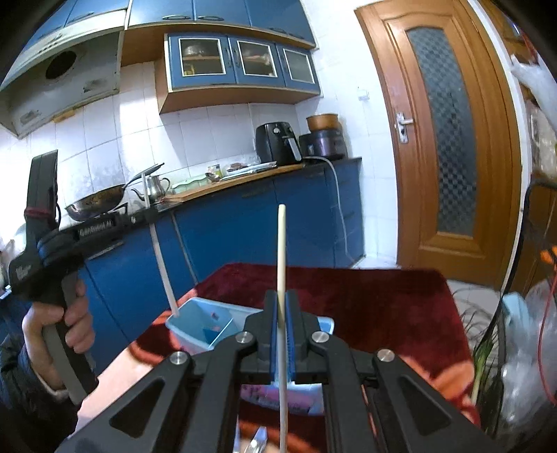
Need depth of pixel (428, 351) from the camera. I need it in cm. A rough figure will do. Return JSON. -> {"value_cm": 22}
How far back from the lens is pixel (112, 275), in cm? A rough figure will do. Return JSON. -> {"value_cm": 58}
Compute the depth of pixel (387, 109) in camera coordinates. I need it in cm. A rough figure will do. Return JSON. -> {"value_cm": 99}
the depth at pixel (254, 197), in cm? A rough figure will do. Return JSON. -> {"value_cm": 90}
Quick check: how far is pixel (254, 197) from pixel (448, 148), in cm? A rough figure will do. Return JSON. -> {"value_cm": 110}
